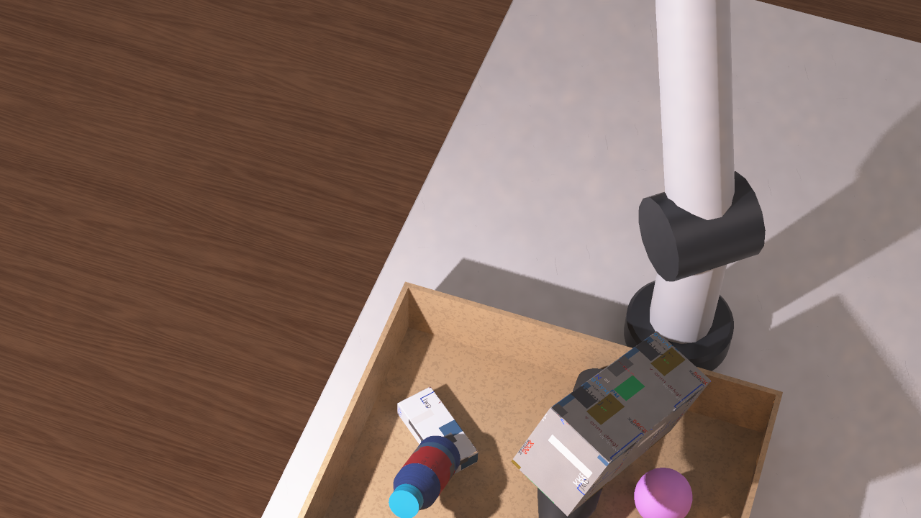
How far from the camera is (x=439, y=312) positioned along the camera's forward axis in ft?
5.785

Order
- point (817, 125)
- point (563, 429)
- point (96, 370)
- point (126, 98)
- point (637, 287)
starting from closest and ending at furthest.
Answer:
point (563, 429), point (637, 287), point (817, 125), point (96, 370), point (126, 98)

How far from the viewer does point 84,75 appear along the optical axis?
10.452 ft

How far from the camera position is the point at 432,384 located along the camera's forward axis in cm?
176.1

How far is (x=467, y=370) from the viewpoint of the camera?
1.772 metres

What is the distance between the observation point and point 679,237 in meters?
1.607

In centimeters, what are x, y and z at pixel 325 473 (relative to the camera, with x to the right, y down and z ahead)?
(-12.9, 20.5, 161.7)

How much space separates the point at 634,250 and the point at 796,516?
36.0 cm

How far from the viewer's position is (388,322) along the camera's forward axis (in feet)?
5.641

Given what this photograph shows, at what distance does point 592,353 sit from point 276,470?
3.498 ft

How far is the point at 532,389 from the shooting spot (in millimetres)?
1760

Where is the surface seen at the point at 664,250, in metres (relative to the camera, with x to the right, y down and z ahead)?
(0.198, -0.008, 1.640)

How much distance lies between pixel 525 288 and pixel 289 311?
108.6 centimetres

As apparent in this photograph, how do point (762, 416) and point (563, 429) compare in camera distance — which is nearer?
point (563, 429)

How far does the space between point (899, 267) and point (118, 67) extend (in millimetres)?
1786

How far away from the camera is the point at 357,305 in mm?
2877

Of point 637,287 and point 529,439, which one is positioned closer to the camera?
point 529,439

